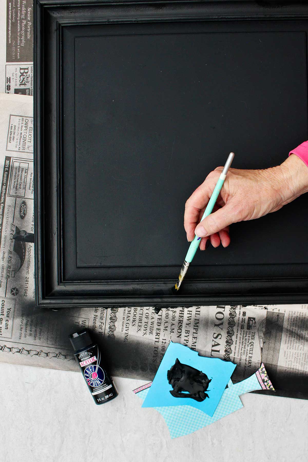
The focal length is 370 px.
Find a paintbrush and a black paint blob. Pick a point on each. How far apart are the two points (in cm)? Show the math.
Paintbrush: at (206, 213), depth ≈ 44.2 cm
Black paint blob: at (187, 382), depth ≈ 55.0 cm
Offset in the image plane ≈ 24.5 cm
Depth offset = 55.0 - 44.2 = 10.8 cm
Distance = √(offset in the image plane² + depth offset²) = √(24.5² + 10.8²) = 26.8 cm
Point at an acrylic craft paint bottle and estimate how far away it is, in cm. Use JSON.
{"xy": [93, 367], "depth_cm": 54.3}
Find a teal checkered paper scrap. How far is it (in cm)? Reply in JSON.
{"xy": [198, 418], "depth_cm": 55.2}
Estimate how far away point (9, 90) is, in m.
0.588
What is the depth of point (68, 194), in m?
0.498
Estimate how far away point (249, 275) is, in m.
0.490
